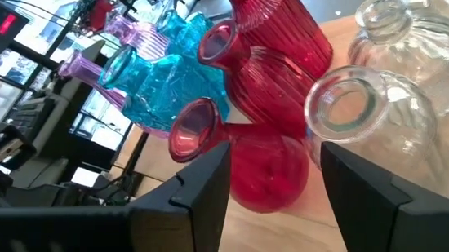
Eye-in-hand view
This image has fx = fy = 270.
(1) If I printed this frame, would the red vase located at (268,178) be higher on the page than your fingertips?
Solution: no
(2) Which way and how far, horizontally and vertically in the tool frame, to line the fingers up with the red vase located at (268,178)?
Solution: left by 0.1 centimetres, down by 5.5 centimetres
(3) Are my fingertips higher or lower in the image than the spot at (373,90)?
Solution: lower
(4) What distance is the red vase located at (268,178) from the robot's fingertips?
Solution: 8.0 centimetres
